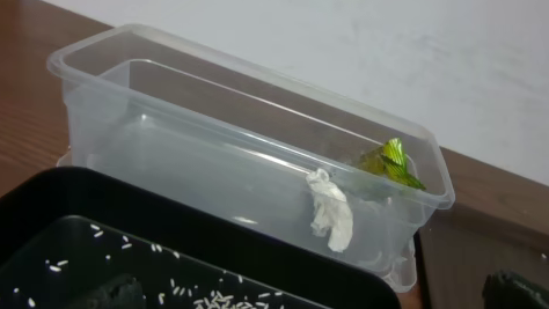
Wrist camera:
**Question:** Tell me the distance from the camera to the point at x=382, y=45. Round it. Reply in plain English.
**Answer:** It's 0.54 m away.

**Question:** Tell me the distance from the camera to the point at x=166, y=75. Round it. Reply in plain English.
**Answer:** It's 0.39 m away.

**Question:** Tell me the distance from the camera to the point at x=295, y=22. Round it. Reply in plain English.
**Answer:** It's 0.55 m away.

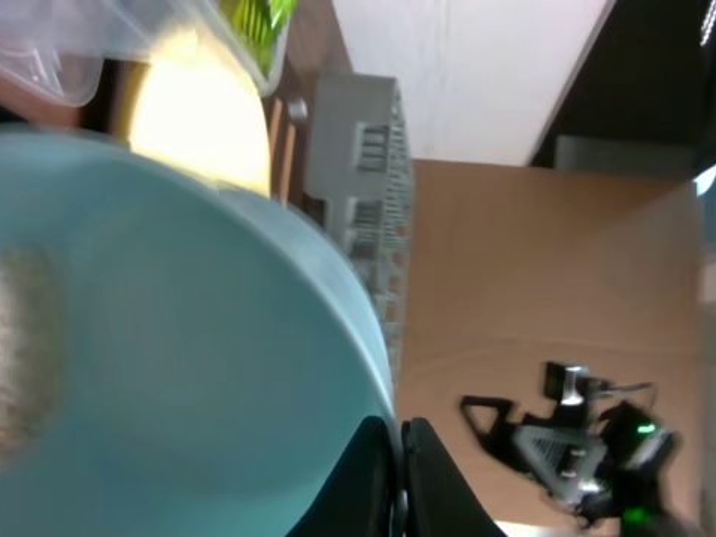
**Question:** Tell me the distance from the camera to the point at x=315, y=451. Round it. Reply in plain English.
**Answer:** It's 0.13 m away.

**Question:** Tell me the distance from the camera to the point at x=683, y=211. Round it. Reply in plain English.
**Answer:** It's 1.05 m away.

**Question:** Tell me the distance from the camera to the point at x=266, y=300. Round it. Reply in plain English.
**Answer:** It's 0.13 m away.

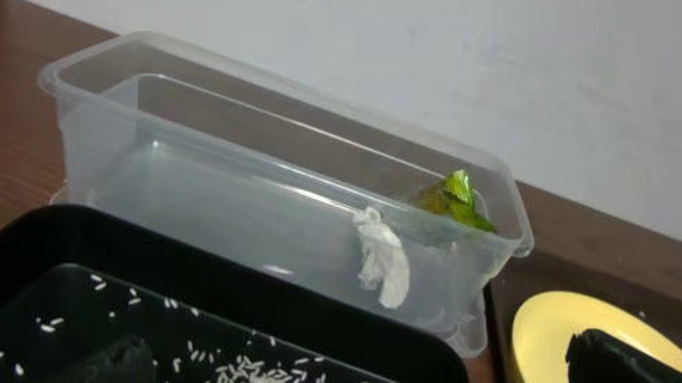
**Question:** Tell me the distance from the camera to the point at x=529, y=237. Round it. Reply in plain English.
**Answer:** It's 0.28 m away.

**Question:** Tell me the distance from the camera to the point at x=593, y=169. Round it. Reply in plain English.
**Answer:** It's 0.58 m away.

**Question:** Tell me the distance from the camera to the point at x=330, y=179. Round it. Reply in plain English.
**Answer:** It's 0.27 m away.

